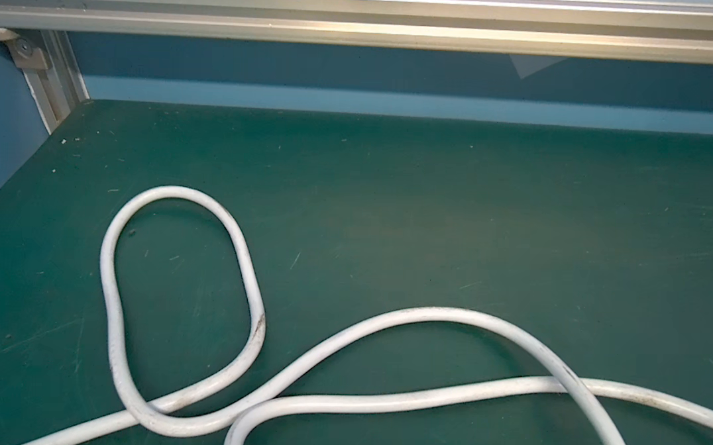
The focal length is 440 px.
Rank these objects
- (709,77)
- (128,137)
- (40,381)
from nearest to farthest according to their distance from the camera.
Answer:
(40,381), (128,137), (709,77)

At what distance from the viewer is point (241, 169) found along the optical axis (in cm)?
32.3

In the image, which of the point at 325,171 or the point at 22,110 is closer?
the point at 325,171

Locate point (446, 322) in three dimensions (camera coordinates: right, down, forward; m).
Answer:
(0.045, 0.049, 0.225)

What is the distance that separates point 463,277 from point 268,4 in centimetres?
23.8

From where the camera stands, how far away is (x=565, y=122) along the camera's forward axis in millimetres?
415

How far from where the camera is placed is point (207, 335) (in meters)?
0.210

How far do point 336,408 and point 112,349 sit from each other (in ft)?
0.352

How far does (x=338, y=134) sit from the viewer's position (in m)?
0.366

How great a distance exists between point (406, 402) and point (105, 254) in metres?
0.182

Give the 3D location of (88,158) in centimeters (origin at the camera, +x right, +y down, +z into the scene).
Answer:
(-20.0, -4.3, 33.0)

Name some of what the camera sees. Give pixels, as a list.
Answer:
- looping white cable (179, 195)

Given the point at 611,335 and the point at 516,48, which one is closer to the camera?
the point at 611,335

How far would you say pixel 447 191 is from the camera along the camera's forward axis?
12.34 inches

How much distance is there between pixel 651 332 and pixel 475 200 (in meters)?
0.124

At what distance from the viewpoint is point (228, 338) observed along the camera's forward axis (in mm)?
210

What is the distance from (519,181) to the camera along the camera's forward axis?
0.329 metres

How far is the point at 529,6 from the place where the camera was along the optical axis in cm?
34.3
